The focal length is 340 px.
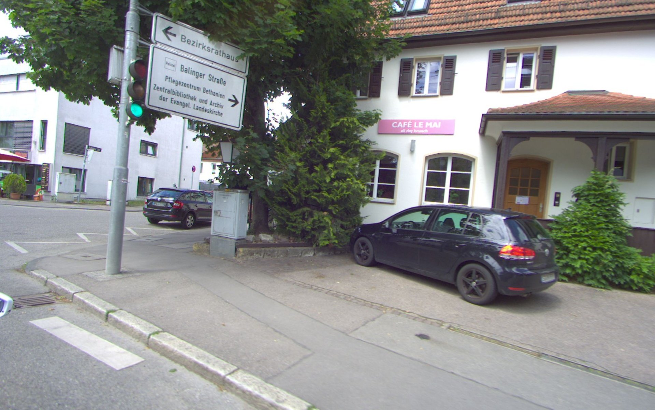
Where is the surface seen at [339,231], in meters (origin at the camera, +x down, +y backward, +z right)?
(0.40, -8.33, 0.26)

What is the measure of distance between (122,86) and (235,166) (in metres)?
2.94

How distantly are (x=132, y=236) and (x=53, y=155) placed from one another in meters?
13.6

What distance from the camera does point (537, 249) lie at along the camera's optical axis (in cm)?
505

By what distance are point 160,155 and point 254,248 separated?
71.2 feet

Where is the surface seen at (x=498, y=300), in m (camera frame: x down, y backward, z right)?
(1.37, -5.54, 2.78)

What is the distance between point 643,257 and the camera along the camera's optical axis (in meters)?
6.75

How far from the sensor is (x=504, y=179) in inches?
308

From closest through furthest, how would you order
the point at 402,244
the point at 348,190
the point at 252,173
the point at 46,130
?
the point at 402,244 → the point at 252,173 → the point at 348,190 → the point at 46,130

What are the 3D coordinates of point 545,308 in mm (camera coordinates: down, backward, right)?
(1457, -5434, 3492)

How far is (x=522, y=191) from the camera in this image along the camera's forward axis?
913cm

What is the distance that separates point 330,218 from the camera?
767 centimetres

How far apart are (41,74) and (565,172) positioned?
39.5 feet

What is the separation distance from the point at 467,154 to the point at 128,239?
383 inches

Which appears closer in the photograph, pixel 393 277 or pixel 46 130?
pixel 393 277

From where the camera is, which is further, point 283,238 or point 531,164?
point 531,164

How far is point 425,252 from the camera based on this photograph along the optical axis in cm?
590

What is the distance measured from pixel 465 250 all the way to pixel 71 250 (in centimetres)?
797

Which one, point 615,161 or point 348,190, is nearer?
point 348,190

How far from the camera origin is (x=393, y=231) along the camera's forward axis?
21.8 feet

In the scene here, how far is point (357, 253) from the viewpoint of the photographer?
7.44 meters

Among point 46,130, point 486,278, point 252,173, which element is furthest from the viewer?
point 46,130

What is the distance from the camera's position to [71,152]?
1964 cm
